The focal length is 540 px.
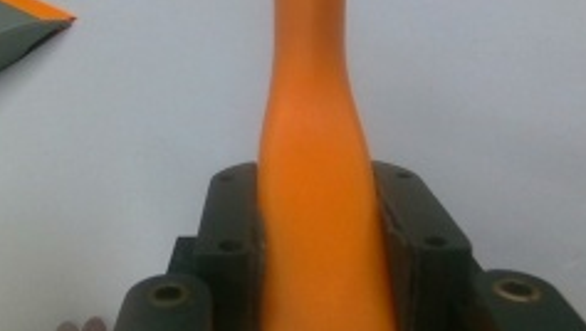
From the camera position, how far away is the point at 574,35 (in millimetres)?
255

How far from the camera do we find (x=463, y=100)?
9.43 inches

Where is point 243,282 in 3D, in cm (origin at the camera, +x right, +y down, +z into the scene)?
(-0.7, 1.7, 7.6)

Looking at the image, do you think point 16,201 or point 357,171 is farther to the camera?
point 16,201

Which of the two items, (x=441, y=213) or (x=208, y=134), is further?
(x=208, y=134)

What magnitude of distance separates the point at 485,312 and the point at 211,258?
0.120ft

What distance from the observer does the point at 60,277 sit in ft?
0.684

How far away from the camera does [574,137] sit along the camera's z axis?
220 millimetres

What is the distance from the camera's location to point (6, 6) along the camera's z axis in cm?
32.9

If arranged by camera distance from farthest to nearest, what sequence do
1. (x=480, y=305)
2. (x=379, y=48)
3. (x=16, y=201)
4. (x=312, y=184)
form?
(x=379, y=48) → (x=16, y=201) → (x=312, y=184) → (x=480, y=305)

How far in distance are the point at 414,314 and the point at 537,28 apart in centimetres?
22.6

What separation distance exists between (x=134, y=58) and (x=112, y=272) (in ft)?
0.428

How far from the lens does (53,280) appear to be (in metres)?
0.209

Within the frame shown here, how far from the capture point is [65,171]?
0.801 ft

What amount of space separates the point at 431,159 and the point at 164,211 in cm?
11.2

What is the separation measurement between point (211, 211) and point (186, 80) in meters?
0.194

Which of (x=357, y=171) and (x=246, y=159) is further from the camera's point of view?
(x=246, y=159)

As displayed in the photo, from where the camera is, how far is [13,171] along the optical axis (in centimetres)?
24.9

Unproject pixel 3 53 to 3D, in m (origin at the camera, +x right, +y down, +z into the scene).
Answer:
(-0.162, -0.063, 0.292)

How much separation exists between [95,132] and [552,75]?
0.212 metres

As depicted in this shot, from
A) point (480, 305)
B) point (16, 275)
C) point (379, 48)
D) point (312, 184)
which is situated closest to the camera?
point (480, 305)

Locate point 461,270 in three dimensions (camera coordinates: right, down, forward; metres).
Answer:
(0.023, 0.015, 0.076)

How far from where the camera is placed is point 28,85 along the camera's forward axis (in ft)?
0.943
